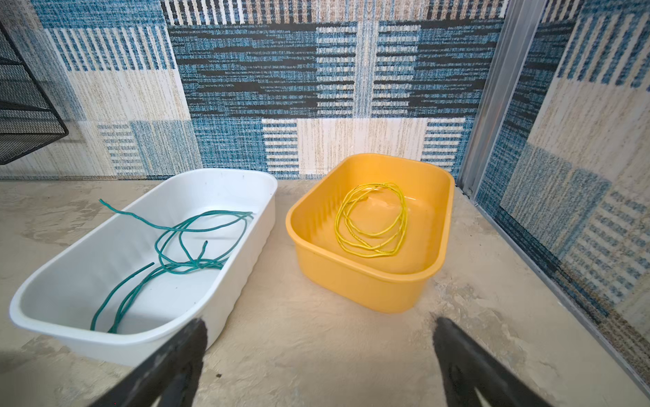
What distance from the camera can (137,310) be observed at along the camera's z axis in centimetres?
23.5

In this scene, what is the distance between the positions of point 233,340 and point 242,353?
1.5cm

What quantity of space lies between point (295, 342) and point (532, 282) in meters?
0.271

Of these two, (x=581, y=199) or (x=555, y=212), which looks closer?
(x=581, y=199)

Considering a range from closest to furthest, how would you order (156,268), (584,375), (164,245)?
(584,375) < (156,268) < (164,245)

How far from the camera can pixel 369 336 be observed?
219mm

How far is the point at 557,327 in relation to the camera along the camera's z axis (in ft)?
0.753

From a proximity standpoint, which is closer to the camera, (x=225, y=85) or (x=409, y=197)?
(x=409, y=197)

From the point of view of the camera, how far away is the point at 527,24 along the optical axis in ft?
1.165

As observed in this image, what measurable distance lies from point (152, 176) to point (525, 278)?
0.679m

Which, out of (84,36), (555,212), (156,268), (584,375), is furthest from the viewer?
(84,36)

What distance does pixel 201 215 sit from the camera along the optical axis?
349 mm

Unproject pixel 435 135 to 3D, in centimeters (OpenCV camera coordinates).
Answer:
(22.0, -12.6, 46.9)

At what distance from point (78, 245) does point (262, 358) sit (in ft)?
0.668

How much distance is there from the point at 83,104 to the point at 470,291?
28.10 inches

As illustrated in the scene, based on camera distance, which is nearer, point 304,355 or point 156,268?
point 304,355

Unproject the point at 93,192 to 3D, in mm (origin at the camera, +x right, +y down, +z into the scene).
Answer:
(-439, -19, 435)

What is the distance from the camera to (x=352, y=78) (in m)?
0.423

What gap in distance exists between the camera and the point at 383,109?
0.448 metres

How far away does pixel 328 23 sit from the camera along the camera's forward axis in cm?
38.3

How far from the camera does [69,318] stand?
201 millimetres

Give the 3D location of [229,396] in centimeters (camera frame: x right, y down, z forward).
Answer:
(-7.4, 14.0, 18.1)

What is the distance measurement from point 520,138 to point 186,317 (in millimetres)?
498
